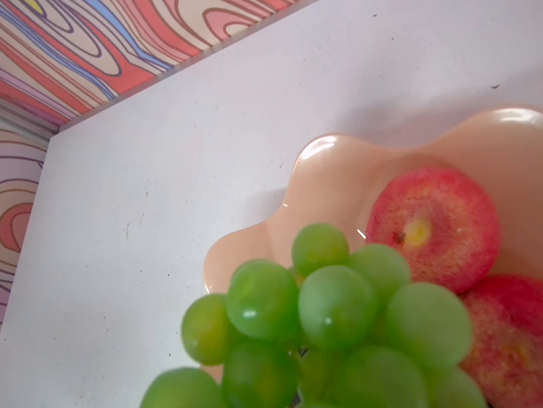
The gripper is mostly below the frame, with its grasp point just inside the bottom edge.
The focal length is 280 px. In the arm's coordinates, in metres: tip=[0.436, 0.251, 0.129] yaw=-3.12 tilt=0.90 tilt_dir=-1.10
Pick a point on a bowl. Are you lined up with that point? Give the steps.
Bowl: pixel (515, 119)
Spot straight below the gripper: (371, 368)
Offset right in the picture ~ 0.089 m
Offset up in the picture ~ 0.100 m
Picture right, in the arm's axes = (cos(yaw), sin(yaw)) = (cos(-3.12), sin(-3.12)) = (-1.000, -0.022)
Picture up, in the arm's axes = (-sin(yaw), cos(yaw)) = (0.022, -1.000)
Move = offset right * picture right + offset up * picture up = 0.089 * (-1.000, -0.022) + 0.100 * (0.022, -1.000) = (-0.087, -0.102) m
Target = tip + move = (0.436, 0.251) + (-0.087, -0.102) = (0.349, 0.149) m
Distance to move = sqrt((-0.087)**2 + (-0.102)**2) = 0.134 m
Lined up (within 0.02 m)? 0.134 >= 0.02, so no
